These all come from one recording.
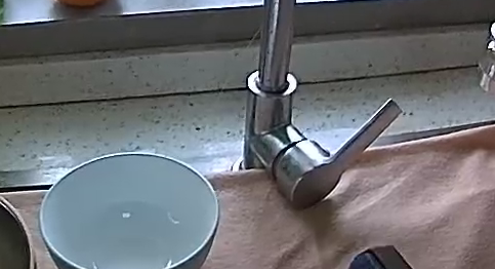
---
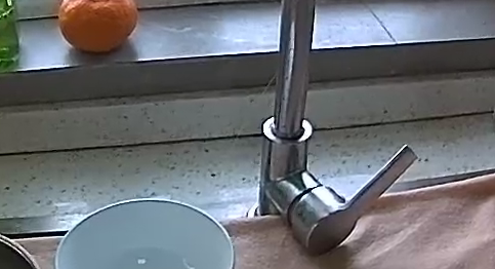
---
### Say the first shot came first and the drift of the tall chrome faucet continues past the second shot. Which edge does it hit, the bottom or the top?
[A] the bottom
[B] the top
A

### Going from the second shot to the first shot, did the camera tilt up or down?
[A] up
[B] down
B

